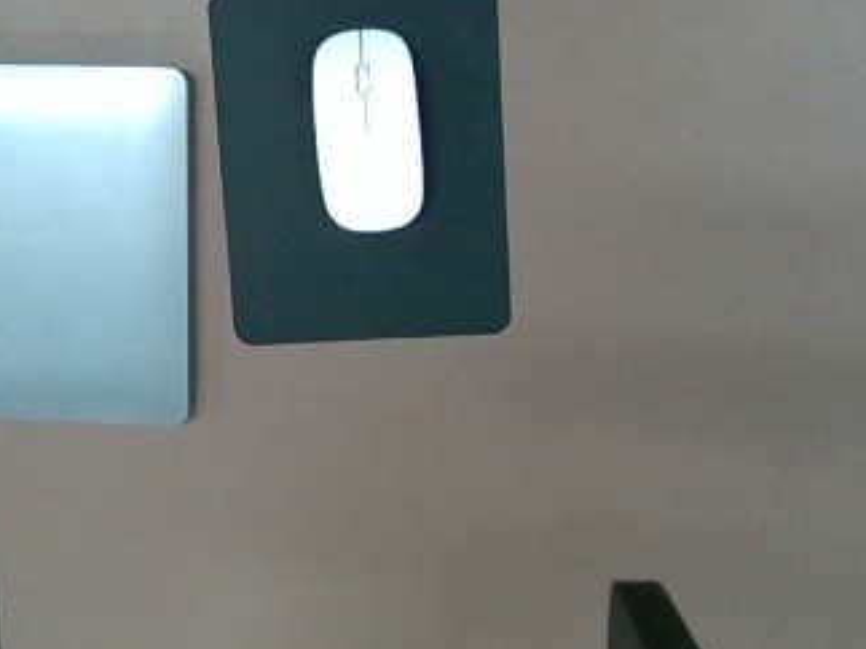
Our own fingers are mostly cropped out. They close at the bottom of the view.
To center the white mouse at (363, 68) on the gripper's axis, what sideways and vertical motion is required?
0.3 in right; 4.8 in up
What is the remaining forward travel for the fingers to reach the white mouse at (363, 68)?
16.6 in
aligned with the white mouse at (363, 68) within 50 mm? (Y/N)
N
